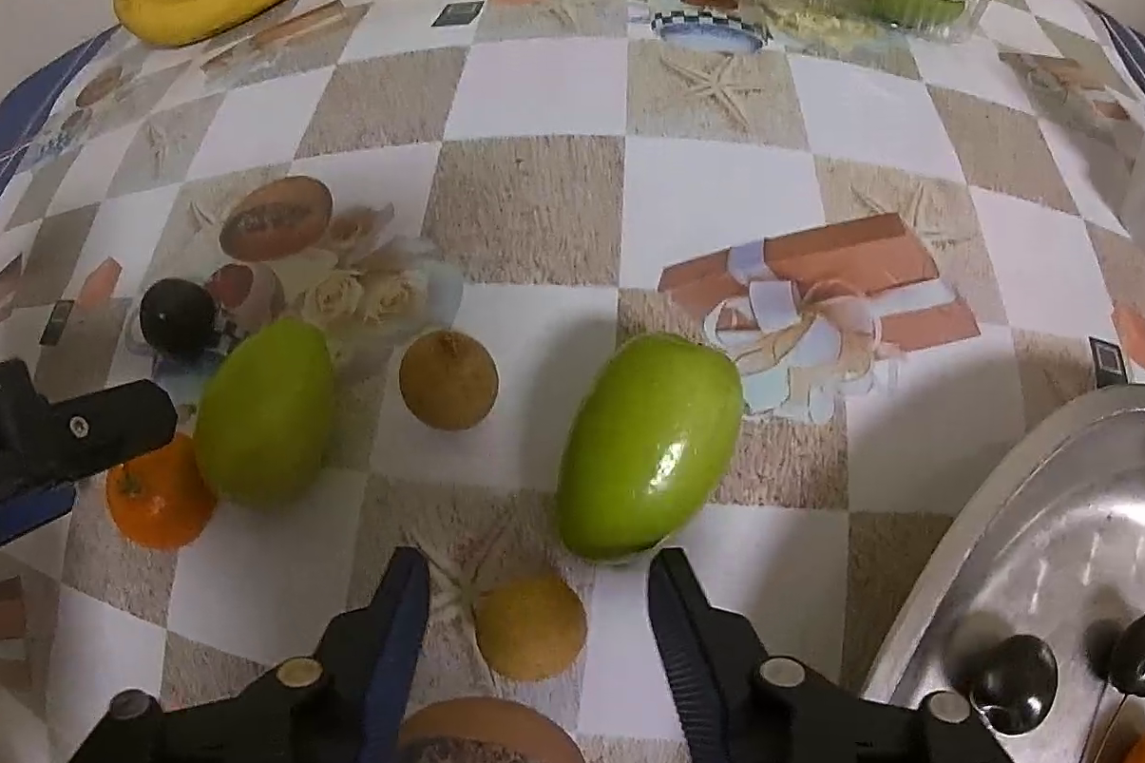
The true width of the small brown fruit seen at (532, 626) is 0.025 m.
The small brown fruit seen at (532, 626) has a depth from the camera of 0.120 m.
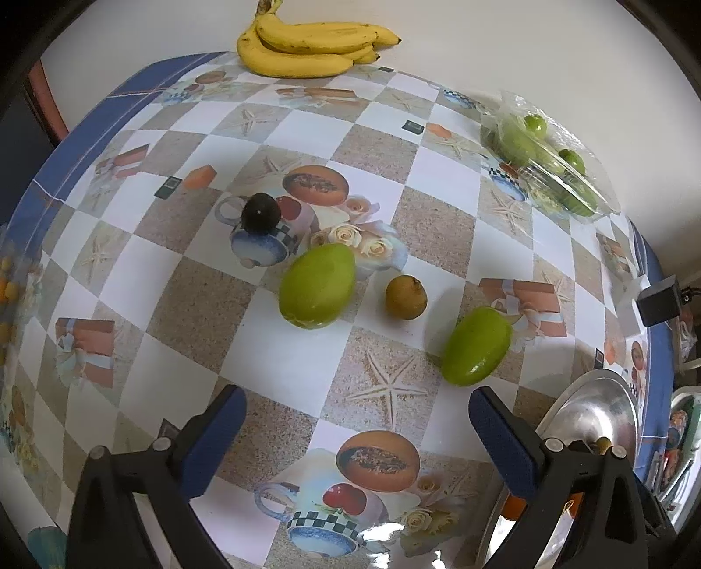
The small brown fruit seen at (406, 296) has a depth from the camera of 0.152 m.
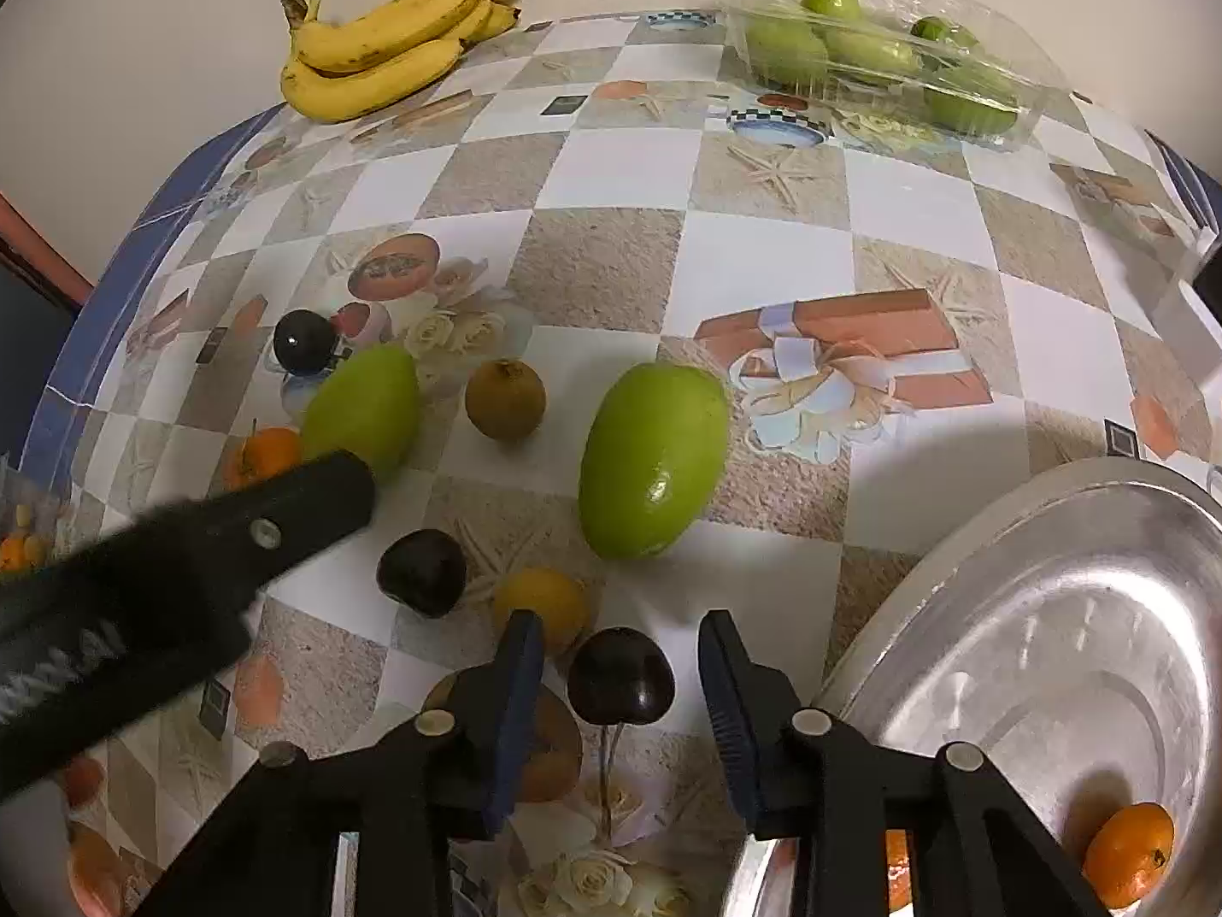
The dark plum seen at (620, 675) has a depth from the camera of 0.121 m.
